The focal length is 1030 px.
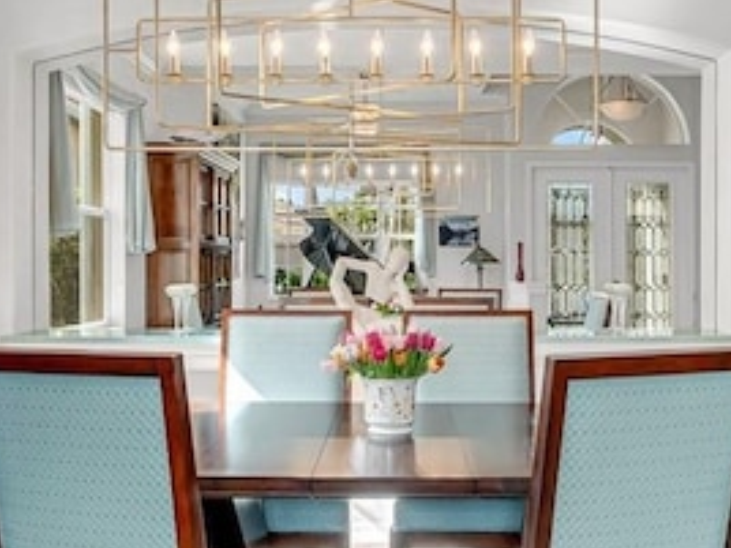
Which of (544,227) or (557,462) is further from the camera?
(544,227)

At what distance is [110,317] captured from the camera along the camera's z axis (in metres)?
5.86

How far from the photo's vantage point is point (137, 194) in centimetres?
597

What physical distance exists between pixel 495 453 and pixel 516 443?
16 centimetres

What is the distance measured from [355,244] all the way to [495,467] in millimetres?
7492

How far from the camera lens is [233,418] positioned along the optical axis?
281 centimetres

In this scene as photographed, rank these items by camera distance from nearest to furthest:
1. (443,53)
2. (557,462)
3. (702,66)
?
(557,462), (702,66), (443,53)

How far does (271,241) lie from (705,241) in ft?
18.3

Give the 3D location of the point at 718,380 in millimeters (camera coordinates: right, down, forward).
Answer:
(607, 184, 1745)

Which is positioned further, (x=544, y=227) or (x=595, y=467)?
(x=544, y=227)

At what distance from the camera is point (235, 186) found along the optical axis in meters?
9.03

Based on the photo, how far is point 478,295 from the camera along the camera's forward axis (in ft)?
26.2

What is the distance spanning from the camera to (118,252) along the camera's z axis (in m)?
5.91

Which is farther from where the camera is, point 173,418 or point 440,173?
point 440,173

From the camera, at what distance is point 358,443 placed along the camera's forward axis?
2.42m

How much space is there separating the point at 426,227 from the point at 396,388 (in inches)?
258

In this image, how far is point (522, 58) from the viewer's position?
9.43 feet

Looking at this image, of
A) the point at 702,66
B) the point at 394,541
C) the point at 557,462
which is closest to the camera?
the point at 557,462

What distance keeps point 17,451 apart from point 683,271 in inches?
292

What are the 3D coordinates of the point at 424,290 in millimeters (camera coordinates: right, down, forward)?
(496, 149, 8664)

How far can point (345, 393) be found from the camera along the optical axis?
3291 millimetres

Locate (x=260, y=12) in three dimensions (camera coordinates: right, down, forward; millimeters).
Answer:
(-461, -1147, 4684)

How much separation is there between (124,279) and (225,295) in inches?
100
